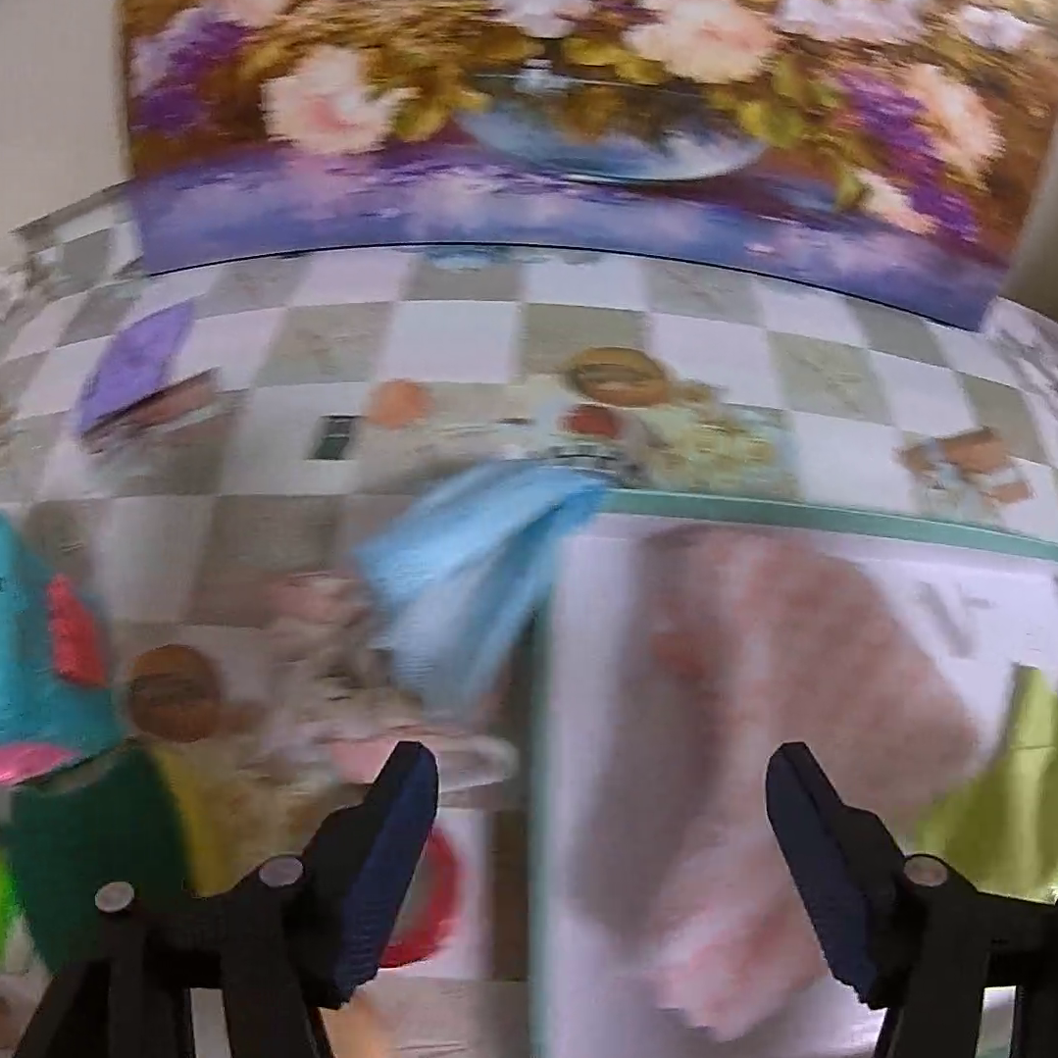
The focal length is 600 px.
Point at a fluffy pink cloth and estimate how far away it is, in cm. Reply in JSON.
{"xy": [787, 638], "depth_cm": 20.5}
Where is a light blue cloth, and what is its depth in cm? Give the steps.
Position in the image: (461, 573)
Opposite edges: (392, 523), (535, 608)
Size in pixels = √((535 - 392)² + (608 - 523)²) = 166 px
Actual size ≈ 4.8 cm
Distance = focal length · actual size / size in pixels = 600 · 4.8 / 166 = 17.3 cm
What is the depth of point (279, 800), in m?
0.186
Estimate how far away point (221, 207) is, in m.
0.257
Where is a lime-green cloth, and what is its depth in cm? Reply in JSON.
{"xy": [1022, 830], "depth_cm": 19.1}
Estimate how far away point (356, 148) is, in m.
0.247
